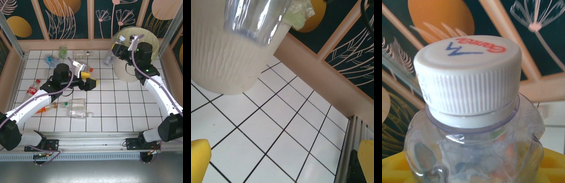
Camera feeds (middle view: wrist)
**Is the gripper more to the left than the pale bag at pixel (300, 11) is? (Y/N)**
Y

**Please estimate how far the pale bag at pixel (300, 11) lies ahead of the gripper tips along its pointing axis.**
243 millimeters

